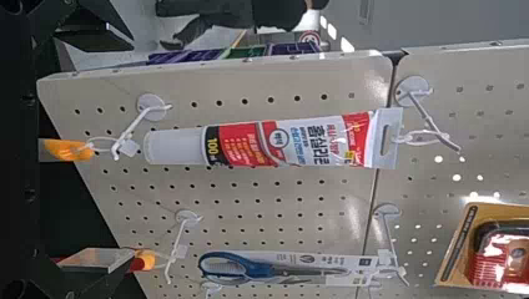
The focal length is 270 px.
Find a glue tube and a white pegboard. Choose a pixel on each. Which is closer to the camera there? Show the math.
Glue tube: at (338, 140), depth ≈ 20.9 cm
White pegboard: at (291, 208), depth ≈ 38.0 cm
Depths: 20.9 < 38.0
Closer to the camera: glue tube
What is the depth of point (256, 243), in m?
0.422
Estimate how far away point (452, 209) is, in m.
0.366
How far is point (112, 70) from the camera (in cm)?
30.4
